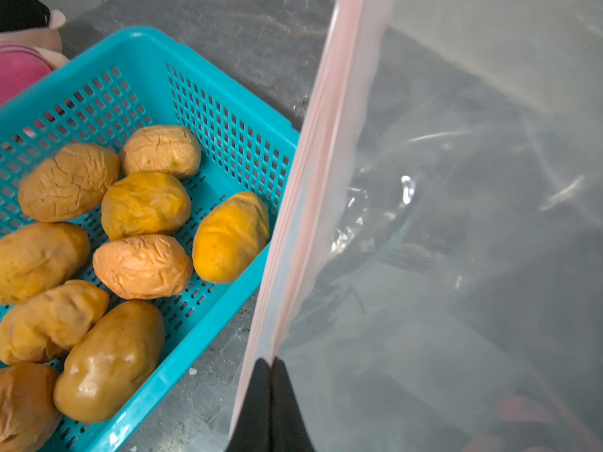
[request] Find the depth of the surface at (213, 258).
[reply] 20.3 cm
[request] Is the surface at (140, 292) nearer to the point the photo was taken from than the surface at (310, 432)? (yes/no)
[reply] no
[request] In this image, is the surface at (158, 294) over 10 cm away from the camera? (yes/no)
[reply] yes
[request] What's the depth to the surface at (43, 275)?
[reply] 20.1 cm
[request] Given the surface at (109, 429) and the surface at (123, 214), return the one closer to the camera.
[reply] the surface at (109, 429)
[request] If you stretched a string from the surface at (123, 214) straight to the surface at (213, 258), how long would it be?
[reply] 9.8 cm
